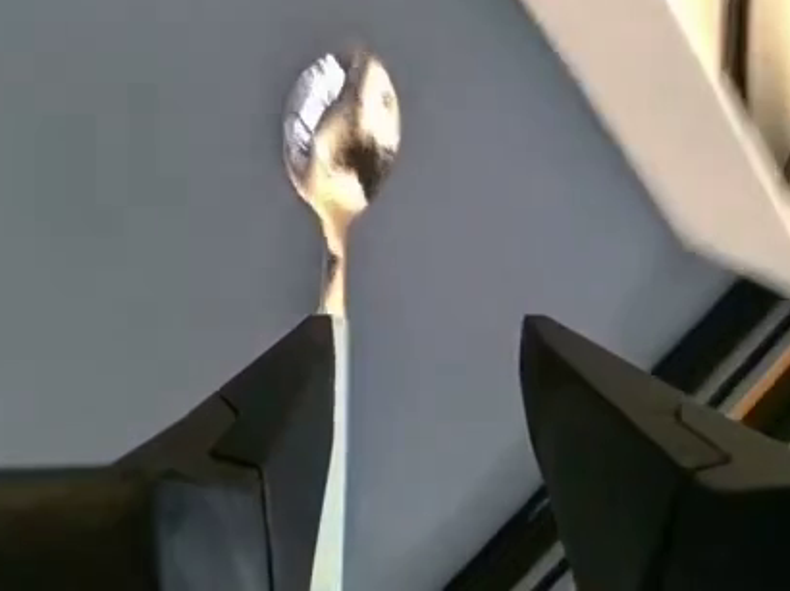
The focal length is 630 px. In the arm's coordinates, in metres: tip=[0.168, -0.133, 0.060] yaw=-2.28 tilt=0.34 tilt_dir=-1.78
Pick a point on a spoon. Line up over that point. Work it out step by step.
Spoon: at (342, 116)
Spot straight below the gripper: (328, 258)
Offset right in the picture ≈ 0.004 m
Offset up in the picture ≈ 0.040 m
Picture right, in the arm's axes = (cos(yaw), sin(yaw)) = (cos(-2.28), sin(-2.28)) = (-0.651, -0.759)
Picture up, in the arm's axes = (-sin(yaw), cos(yaw)) = (0.759, -0.651)
Move = offset right · picture right + offset up · picture up = 0.004 · (-0.651, -0.759) + 0.040 · (0.759, -0.651) = (0.028, -0.029) m
New position = tip + move = (0.168, -0.133) + (0.028, -0.029) = (0.196, -0.162) m
Length of the move = √(0.028² + (-0.029)²) = 0.040 m
Already lined up (within 0.02 m)? 0.040 ≥ 0.02, so no
